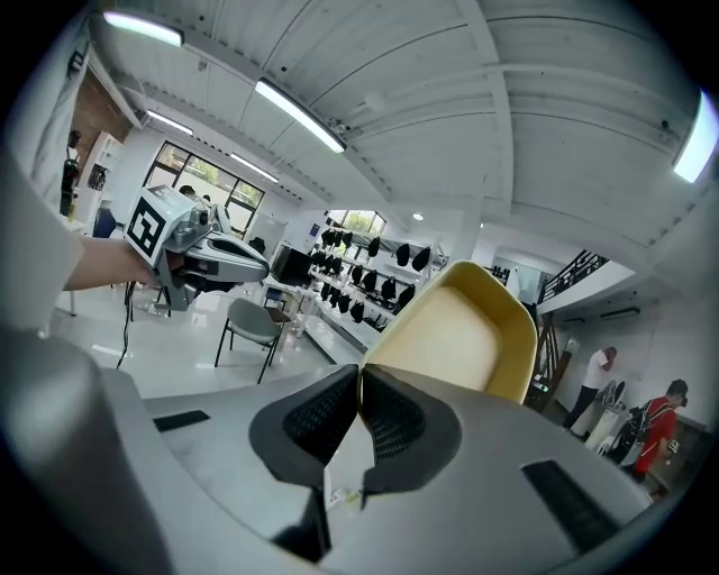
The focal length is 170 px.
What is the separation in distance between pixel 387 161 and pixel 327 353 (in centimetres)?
283.1

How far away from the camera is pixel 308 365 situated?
1.977 metres

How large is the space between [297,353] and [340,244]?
1.803 m

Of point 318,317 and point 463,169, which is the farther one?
point 318,317

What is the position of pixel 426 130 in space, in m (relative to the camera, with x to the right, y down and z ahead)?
(0.678, -1.590, 1.352)

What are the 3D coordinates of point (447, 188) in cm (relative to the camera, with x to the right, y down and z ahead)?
(123.6, -136.6, 209.5)

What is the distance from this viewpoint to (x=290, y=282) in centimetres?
236.8

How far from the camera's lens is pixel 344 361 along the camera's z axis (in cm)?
213.6

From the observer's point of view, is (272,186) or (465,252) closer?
(465,252)

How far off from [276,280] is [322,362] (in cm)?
131.7

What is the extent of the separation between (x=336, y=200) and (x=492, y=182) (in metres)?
3.615

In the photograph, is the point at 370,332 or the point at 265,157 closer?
the point at 370,332

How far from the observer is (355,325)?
228.2 cm

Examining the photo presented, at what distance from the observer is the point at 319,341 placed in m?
2.394

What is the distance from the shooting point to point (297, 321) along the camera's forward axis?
283.7 centimetres

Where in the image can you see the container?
(463, 328)

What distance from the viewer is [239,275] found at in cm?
19.2

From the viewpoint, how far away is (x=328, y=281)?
2.518 meters
